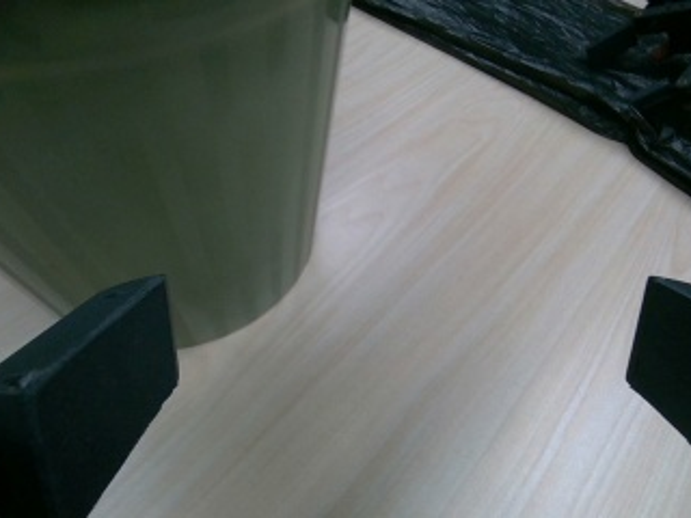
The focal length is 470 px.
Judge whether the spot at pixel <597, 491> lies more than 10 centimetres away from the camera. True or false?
True.
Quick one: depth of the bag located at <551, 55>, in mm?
Roughly 423 millimetres from the viewpoint.
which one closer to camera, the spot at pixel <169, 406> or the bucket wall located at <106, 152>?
The closer one is the bucket wall located at <106, 152>.
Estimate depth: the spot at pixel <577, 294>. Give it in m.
Roughly 0.279 metres from the viewpoint.
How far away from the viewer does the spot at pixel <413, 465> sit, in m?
The camera is 0.219 metres from the spot at pixel <413, 465>.
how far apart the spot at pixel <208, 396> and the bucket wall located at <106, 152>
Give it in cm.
Roughly 13.8 centimetres.
